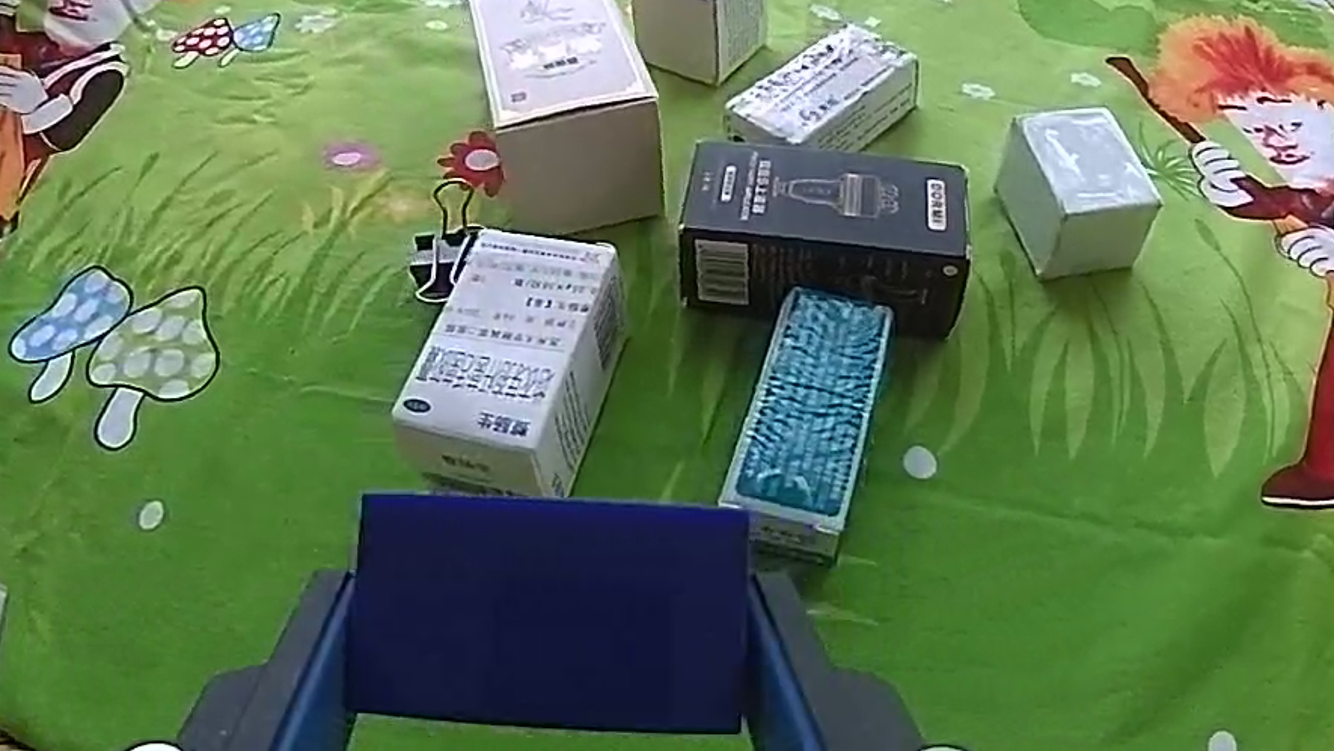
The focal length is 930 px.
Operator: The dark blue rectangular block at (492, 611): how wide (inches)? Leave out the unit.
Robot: 1.0
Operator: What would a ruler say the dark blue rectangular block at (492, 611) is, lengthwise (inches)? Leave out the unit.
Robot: 1.9
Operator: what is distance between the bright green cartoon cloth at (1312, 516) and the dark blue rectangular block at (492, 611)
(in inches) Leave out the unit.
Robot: 10.2
